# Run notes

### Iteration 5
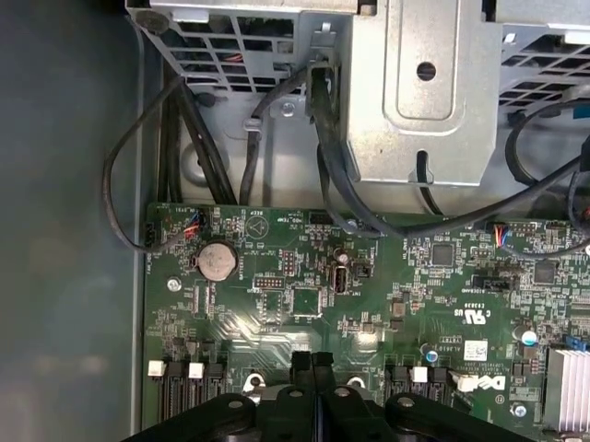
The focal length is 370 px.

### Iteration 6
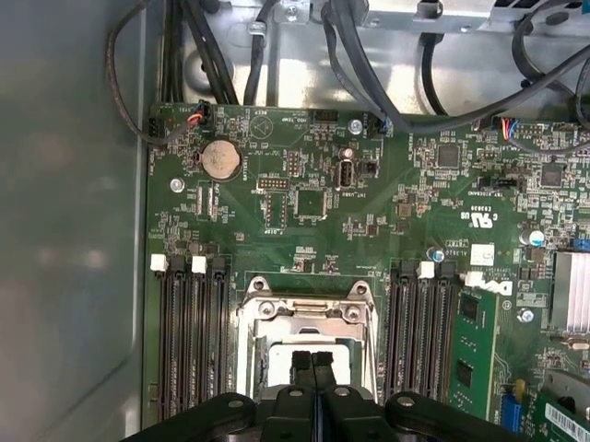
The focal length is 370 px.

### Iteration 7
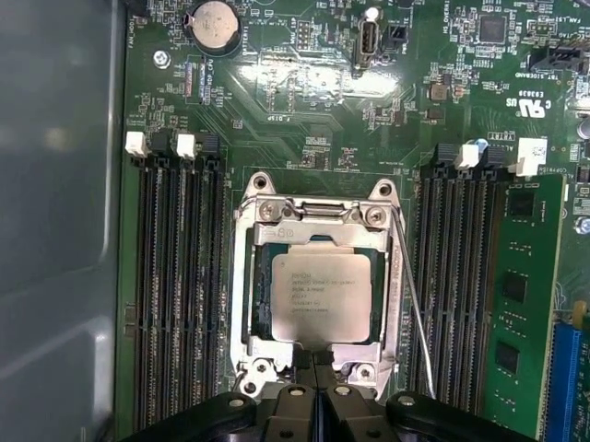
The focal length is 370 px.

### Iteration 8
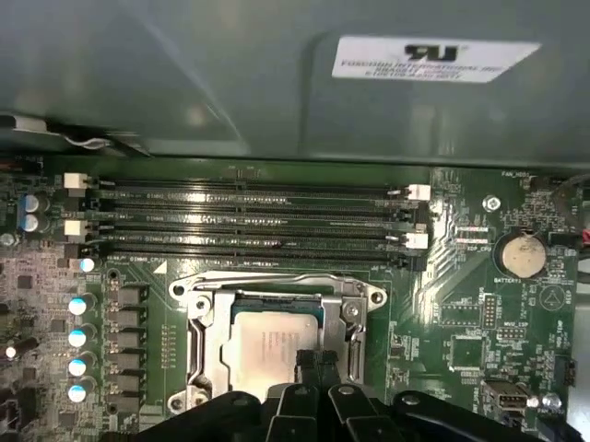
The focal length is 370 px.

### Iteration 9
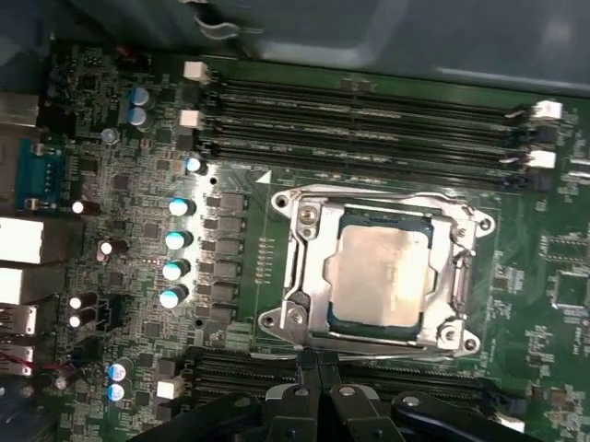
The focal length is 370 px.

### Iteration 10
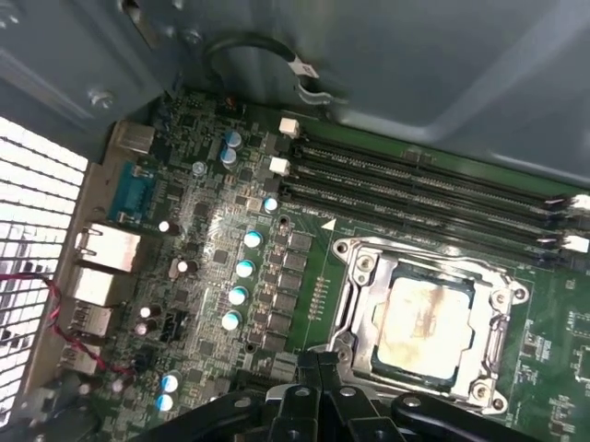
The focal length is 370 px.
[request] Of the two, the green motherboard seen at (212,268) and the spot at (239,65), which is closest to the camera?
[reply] I'd say the spot at (239,65).
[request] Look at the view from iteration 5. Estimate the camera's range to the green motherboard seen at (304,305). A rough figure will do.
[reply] I'd estimate 20 centimeters.
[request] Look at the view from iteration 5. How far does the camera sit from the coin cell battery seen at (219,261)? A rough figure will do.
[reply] I'd say 19 centimeters.
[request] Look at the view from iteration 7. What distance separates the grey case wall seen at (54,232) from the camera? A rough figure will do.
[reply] Estimated at 12 centimeters.
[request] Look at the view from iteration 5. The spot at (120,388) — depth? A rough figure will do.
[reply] Its depth is about 18 centimeters.
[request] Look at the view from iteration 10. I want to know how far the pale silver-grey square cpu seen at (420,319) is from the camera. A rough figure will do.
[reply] 18 centimeters, roughly.
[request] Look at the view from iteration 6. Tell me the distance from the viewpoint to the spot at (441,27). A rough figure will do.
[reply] 12 centimeters or so.
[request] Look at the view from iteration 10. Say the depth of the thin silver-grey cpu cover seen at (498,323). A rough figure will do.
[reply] Somewhere near 18 centimeters.
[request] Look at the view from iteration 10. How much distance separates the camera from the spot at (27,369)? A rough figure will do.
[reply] I'd say 15 centimeters.
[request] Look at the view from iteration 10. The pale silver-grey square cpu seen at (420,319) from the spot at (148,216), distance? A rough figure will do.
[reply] I'd say 15 centimeters.
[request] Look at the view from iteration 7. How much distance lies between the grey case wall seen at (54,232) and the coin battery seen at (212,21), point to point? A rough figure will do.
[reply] Best guess: 11 centimeters.
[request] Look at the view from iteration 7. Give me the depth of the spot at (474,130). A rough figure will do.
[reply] Estimated at 16 centimeters.
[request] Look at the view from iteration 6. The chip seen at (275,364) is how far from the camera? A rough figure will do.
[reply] The chip seen at (275,364) sits about 19 centimeters away.
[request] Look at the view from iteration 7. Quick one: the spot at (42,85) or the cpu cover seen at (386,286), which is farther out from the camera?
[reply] Farther: the cpu cover seen at (386,286)
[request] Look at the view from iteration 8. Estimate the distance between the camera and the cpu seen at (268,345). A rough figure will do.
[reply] Close to 17 centimeters.
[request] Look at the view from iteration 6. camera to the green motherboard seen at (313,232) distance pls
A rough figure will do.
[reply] Its depth is about 20 centimeters.
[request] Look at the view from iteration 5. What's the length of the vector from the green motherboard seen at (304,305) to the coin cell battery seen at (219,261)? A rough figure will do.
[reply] My estimate is 5 centimeters.
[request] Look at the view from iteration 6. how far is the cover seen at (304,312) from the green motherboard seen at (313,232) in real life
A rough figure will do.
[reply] 4 centimeters
